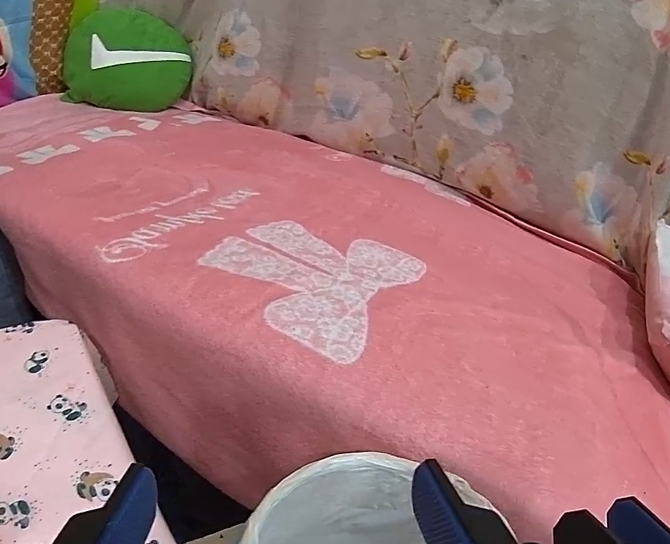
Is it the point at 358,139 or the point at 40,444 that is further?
the point at 358,139

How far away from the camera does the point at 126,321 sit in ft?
1.492

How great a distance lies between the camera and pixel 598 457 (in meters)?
0.386

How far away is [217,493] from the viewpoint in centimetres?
50.9

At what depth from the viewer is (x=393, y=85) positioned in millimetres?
884

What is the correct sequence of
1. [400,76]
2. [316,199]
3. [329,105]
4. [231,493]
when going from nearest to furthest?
[231,493]
[316,199]
[400,76]
[329,105]

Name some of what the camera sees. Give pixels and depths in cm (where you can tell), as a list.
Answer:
- plastic bag (276,530)
- pink blanket (349,281): 53.1 cm
- green cushion (129,61): 95.8 cm

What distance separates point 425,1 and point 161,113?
0.652 meters

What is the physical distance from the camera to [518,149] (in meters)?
0.827

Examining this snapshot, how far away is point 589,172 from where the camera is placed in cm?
77.6

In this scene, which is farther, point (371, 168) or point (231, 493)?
point (371, 168)

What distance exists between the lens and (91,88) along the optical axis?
947mm

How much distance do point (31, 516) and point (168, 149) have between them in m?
0.683

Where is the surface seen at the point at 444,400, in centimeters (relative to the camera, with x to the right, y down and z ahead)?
(10.5, 11.7, 40.3)

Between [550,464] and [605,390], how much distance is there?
18.8 centimetres

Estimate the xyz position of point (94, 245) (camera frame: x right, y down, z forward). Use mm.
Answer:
(-276, -39, 471)

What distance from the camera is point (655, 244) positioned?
675 millimetres

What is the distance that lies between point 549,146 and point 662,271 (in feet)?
1.060
